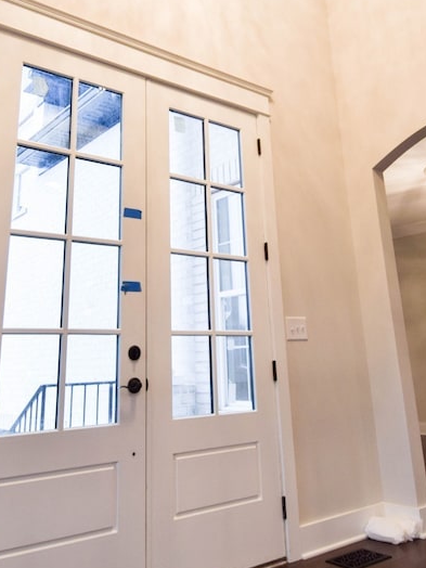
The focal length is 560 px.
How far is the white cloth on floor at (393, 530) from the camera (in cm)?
317.2
